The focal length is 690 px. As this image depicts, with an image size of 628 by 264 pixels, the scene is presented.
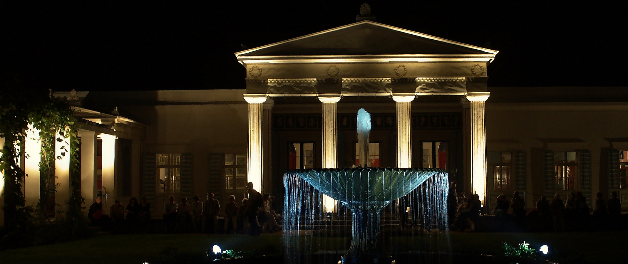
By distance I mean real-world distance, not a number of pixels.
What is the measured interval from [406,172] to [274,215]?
8.38m

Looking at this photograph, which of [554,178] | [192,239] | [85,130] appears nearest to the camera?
[192,239]

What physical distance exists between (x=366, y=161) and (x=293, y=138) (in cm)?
1381

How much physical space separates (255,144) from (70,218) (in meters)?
5.84

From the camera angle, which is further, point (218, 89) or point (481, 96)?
point (218, 89)

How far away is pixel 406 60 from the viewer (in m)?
18.5

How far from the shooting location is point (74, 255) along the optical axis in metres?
11.1

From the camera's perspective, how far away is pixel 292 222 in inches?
662

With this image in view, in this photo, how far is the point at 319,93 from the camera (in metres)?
18.6

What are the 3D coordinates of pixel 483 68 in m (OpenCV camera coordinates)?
(4.60, -1.71, 18.60)

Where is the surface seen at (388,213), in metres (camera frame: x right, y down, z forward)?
(2.16, 2.37, 20.06)

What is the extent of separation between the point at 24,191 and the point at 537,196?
1475 cm

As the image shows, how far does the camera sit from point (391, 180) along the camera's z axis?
813cm

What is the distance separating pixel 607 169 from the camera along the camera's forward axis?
21.2 m

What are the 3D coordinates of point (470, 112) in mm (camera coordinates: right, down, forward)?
(4468, -563, 19629)

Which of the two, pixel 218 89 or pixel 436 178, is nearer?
pixel 436 178

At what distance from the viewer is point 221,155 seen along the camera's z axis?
2184 cm

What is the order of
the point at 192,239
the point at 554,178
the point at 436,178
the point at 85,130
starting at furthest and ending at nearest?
the point at 554,178 → the point at 85,130 → the point at 192,239 → the point at 436,178

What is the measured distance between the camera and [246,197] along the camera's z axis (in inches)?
714

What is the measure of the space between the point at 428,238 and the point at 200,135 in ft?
34.0

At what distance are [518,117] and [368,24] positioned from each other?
20.9 ft

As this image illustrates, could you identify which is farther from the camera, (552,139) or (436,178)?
(552,139)

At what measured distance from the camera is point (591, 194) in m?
21.3
